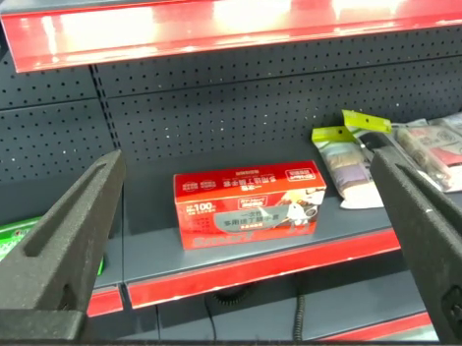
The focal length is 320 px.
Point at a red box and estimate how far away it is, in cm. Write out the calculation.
Position in the image: (242, 204)
Edges: (177, 212), (322, 196)
Size in pixels = √((322 - 177)² + (212 - 196)²) = 146 px
True size ≈ 23.4 cm
Depth = focal length · true size / size in pixels = 320 · 23.4 / 146 = 51.3 cm
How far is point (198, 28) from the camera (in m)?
0.260
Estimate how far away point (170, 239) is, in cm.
59.0
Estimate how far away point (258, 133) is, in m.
0.762
